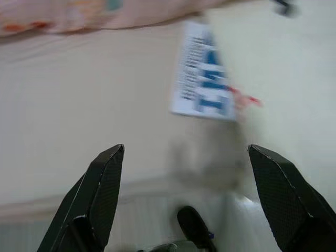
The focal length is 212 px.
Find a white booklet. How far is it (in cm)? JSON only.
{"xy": [205, 79], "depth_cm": 28.8}
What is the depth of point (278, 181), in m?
0.082
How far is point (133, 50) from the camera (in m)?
0.327
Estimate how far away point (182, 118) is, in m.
0.288
